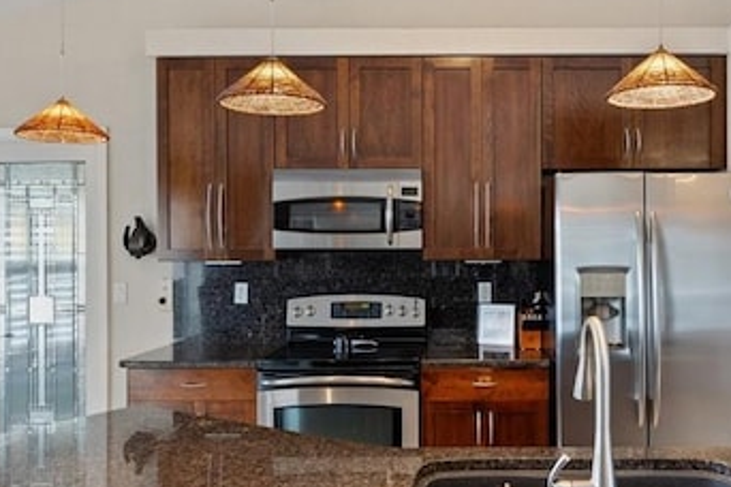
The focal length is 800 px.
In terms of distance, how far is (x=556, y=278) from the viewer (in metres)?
3.35

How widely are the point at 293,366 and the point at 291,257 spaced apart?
84 cm

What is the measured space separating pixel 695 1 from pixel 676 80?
1930mm

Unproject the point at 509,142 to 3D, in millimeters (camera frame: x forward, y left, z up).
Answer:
(3887, -712, 499)

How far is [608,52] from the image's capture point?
3.85 meters

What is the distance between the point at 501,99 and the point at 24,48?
255 cm

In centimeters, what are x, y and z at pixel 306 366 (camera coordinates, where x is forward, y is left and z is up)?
(360, 25, -55)

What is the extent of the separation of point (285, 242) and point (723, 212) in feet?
6.68

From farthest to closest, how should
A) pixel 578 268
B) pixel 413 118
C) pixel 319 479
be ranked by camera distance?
pixel 413 118 → pixel 578 268 → pixel 319 479

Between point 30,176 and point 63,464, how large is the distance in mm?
3223

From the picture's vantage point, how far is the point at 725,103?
148 inches

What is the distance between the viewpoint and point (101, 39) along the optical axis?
447 centimetres

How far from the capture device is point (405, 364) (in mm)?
3567

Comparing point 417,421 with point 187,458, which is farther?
point 417,421

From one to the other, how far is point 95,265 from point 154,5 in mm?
1419

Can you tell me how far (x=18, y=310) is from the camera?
480 cm

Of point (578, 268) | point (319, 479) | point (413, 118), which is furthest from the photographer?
point (413, 118)

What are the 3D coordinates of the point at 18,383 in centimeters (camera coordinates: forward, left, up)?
(484, 195, -80)

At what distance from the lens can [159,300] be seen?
4.41m

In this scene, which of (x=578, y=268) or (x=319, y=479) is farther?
(x=578, y=268)

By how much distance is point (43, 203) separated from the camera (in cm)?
472

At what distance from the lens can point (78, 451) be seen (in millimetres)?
1985
